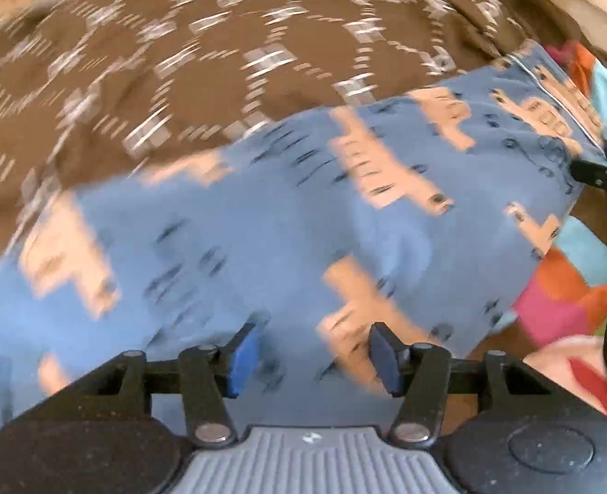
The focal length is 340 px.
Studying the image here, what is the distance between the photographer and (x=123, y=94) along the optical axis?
0.593 ft

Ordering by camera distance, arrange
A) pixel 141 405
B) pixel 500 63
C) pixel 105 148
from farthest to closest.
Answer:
pixel 500 63, pixel 105 148, pixel 141 405

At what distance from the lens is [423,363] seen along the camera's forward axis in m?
0.082

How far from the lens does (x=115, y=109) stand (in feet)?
0.584

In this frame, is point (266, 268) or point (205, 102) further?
point (205, 102)

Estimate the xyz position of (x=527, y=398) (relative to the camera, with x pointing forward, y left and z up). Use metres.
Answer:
(0.061, -0.053, -0.036)

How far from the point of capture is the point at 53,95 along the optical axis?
0.167 meters

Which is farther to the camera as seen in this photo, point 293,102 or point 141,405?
point 293,102

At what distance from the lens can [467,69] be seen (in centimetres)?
21.7

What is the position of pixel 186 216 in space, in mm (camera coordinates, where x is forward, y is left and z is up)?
(146, 53, 14)

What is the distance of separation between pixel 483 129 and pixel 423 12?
0.120m

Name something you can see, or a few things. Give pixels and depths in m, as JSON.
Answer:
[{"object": "pants", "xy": [264, 218], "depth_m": 0.151}, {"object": "brown patterned cover", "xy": [149, 85], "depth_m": 0.180}]

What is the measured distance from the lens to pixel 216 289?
5.37 inches

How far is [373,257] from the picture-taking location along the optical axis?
14.3 cm

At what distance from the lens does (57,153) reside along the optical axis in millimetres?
164

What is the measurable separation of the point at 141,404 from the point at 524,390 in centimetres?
9.3

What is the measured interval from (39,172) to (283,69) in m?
0.161

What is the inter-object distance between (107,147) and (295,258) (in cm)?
13.2
